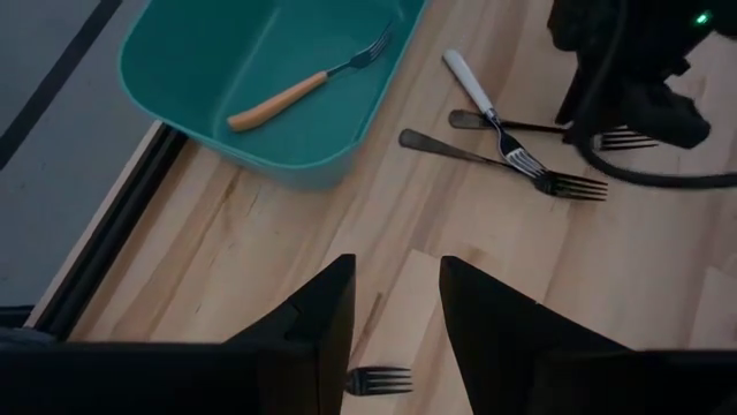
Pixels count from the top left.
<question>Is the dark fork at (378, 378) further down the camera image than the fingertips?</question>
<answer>Yes.</answer>
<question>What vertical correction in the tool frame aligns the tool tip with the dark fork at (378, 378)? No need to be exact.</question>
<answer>Go 20 centimetres down.</answer>
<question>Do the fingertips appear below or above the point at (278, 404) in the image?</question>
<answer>The fingertips appear above the point at (278, 404) in the image.</answer>
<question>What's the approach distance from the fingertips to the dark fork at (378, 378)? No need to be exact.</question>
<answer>Estimated 16 centimetres.</answer>
